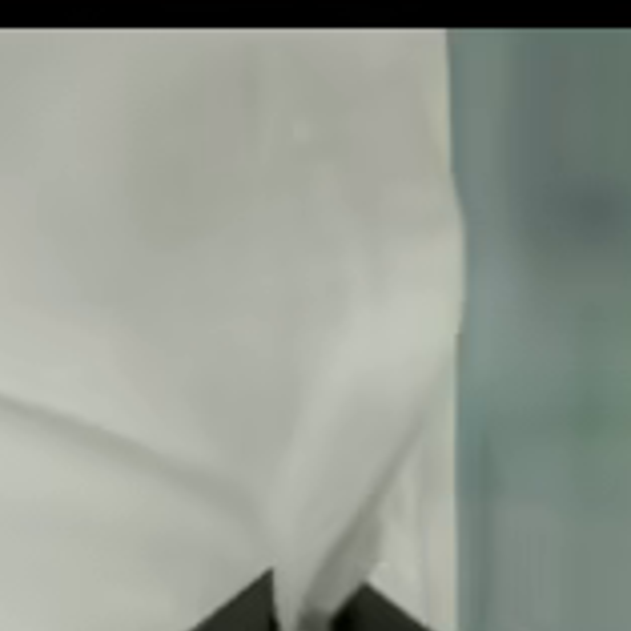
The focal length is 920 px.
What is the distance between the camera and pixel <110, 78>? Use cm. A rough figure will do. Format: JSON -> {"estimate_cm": 18}
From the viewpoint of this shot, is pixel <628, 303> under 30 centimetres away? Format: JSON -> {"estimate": true}
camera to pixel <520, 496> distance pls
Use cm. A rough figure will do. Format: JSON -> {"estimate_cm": 19}
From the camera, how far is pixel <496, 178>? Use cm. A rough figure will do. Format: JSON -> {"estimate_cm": 16}
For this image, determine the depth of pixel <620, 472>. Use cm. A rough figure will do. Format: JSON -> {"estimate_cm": 18}
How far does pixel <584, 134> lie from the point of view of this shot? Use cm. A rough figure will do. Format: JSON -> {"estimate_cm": 15}
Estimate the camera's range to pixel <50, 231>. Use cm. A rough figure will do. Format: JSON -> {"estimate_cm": 20}
